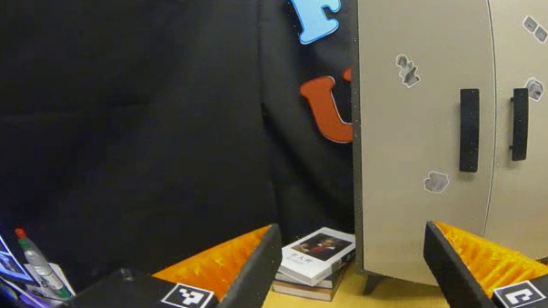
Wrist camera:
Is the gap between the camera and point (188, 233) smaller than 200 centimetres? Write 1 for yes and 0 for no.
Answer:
1
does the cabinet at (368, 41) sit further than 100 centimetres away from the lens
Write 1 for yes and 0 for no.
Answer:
0
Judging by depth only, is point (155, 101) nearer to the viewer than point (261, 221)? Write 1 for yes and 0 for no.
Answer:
1
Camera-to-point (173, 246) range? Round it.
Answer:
Around 90 centimetres.
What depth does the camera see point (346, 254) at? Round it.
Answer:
Somewhere near 79 centimetres.
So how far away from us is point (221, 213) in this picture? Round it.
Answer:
Estimated at 106 centimetres.
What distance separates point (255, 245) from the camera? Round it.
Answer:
Point (255, 245) sits about 14 centimetres away.
